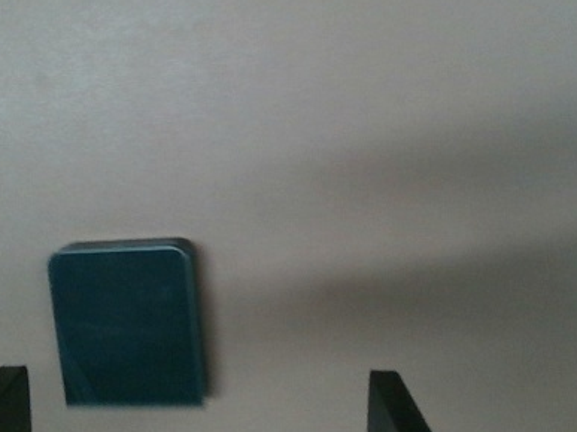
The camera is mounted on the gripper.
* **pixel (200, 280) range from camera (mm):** 289
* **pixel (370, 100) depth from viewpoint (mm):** 267
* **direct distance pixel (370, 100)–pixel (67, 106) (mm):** 147
